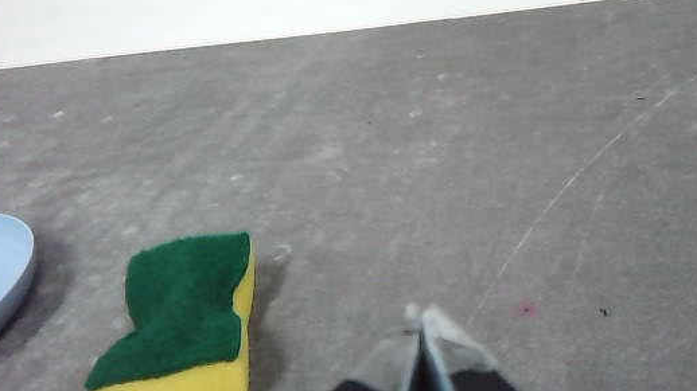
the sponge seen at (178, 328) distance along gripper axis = 0.129 metres
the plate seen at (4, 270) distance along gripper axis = 0.232 metres
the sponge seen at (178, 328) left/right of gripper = left
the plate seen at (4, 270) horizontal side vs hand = left
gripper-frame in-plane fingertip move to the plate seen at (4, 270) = 0.265 metres left; 0.105 metres down
